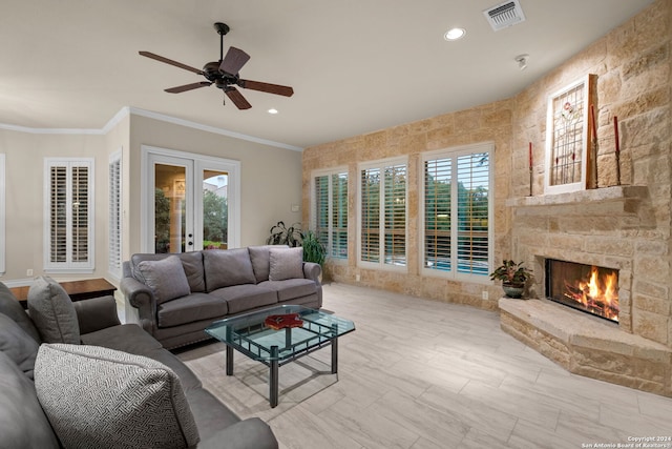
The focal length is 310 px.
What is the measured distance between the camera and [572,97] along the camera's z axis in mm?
3033

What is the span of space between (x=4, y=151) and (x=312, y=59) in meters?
5.56

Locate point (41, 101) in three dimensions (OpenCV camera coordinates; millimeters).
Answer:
(-3859, -1610, 4094)

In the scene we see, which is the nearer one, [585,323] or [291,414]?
[291,414]

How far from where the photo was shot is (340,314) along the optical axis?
162 inches

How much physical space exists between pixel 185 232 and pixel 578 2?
5.20m

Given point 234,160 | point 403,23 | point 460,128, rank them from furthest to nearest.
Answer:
point 234,160
point 460,128
point 403,23

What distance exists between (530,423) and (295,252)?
3.17 m

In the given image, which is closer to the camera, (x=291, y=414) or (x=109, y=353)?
(x=109, y=353)

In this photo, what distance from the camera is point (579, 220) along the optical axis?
9.82 feet

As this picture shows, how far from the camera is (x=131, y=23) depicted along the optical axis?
250 cm

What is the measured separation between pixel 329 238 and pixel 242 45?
4.01 m

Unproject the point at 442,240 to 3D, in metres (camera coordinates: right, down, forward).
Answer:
(1.62, 0.24, 4.74)

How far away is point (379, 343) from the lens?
10.5 feet

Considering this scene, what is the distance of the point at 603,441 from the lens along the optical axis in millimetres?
1817

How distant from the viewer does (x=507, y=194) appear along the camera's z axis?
4.10 metres

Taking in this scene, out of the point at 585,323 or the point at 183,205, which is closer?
the point at 585,323

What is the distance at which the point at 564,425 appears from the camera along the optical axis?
1.94m

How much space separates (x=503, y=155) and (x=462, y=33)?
6.63 ft

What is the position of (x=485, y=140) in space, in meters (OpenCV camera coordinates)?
(2.06, -1.16, 4.30)

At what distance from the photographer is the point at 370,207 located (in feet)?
18.5

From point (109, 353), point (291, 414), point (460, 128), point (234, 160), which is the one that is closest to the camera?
point (109, 353)

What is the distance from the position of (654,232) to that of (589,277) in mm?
833
